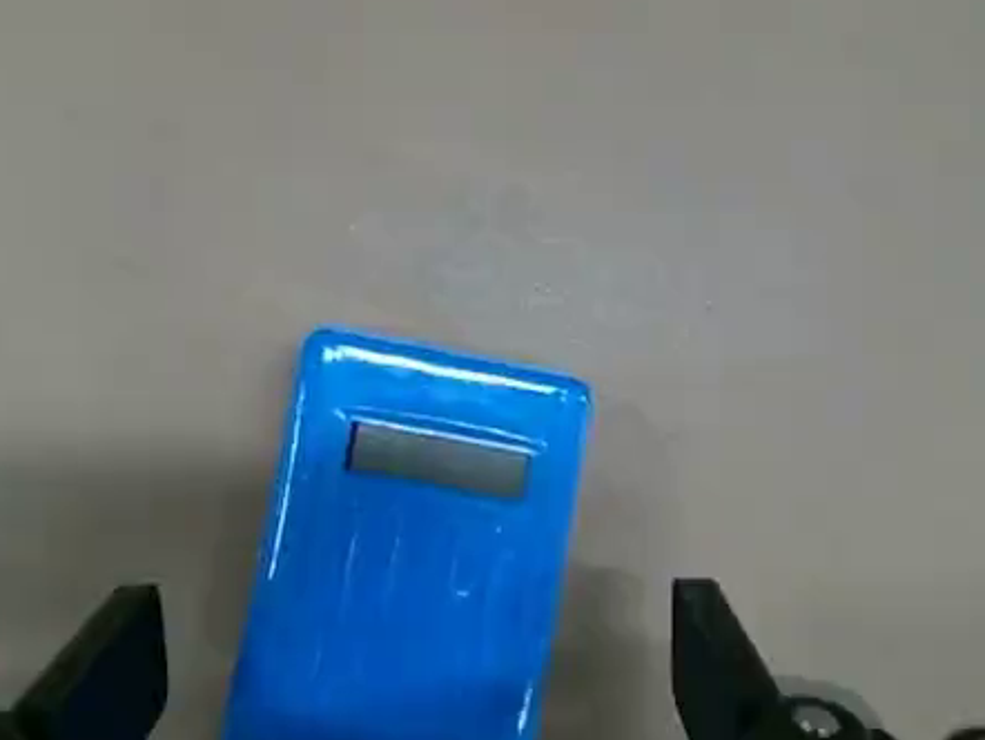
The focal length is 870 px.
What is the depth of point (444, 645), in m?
0.140
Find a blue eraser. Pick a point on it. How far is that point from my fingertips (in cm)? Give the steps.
Where the fingertips would meet: at (425, 589), depth ~ 15.6 cm
Blue eraser: at (388, 678), depth ~ 13.8 cm
Ahead = object depth - fingertip depth = 13.8 - 15.6 = -1.8 cm
Right of the fingertips ~ -0.5 cm
Down from the fingertips ~ 0.9 cm
Total distance = sqrt(ahead**2 + right**2 + down**2) = sqrt((-1.8)**2 + (-0.5)**2 + 0.9**2) = 2.1 cm
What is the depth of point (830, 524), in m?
0.180
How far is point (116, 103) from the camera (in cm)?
18.0
